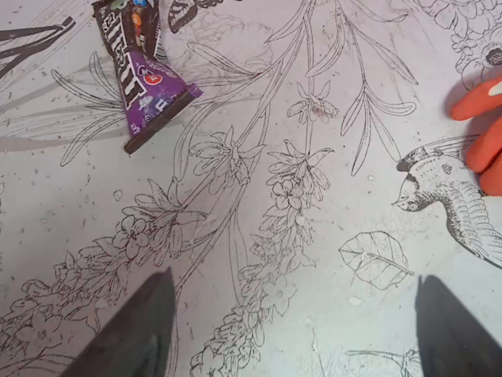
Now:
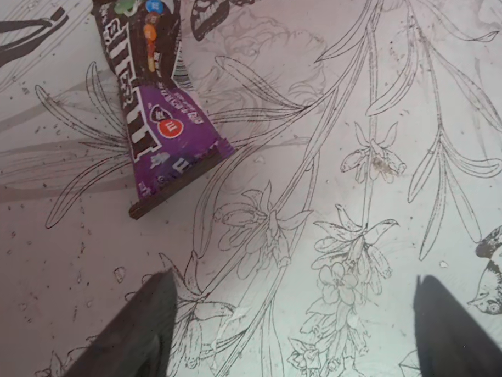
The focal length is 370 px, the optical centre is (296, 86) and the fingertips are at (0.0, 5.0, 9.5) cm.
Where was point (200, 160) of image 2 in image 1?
[175, 99]
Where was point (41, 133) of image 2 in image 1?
[56, 102]
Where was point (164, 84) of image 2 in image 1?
[148, 57]
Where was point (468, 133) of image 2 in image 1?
[387, 85]
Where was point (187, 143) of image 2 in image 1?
[165, 88]
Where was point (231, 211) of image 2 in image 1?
[203, 147]
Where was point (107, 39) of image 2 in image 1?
[105, 28]
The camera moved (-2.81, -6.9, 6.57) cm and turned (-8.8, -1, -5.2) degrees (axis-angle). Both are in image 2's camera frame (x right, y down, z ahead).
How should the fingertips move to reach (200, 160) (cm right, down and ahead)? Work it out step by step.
Match in image 1: (175, 99)
Lens distortion: small
Without the rotation = (175, 99) rotated by (8.8, 1, 5.2) degrees = (183, 31)
Disparity in y = 31 − 160 = -129 px
Pixels from centre = 31 − 86 = -55 px
Depth = (focal length × move down − pixels from centre × move ahead) / disparity = (370 × (-6.9) − (-55) × 6.57) / (-129) = (-2553 − (-361.35)) / (-129) = -2191.65 / (-129) = 17.0 cm
Right of the camera ≈ -4.4 cm
Down from the camera ≈ 3.2 cm
Offset = (right, down, depth) − fingertips = (-4.4, 3.2, 17.0) − (0.0, 5.0, 9.5) = (-4.4, -1.8, 7.5) cm
Would the fingertips close on that exact spot? no
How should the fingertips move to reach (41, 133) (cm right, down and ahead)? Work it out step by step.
Match in image 1: (56, 102)
Lens distortion: small
Without the rotation = (56, 102) rotated by (8.8, 1, 5.2) degrees = (65, 24)
Disparity in y = 24 − 133 = -109 px
Pixels from centre = 24 − 86 = -62 px
Depth = (focal length × move down − pixels from centre × move ahead) / disparity = (370 × (-6.9) − (-62) × 6.57) / (-109) = (-2553 − (-407.34)) / (-109) = -2145.66 / (-109) = 19.7 cm
Right of the camera = (x − centre x) × depth / focal length = (41 − 296) × 19.7 / 370 = -13.6 cm
Down from the camera = (y − centre y) × depth / focal length = (133 − 86) × 19.7 / 370 = 2.5 cm
Offset = (right, down, depth) − fingertips = (-13.6, 2.5, 19.7) − (0.0, 5.0, 9.5) = (-13.6, -2.5, 10.2) cm
Would the fingertips close on that exact spot? no
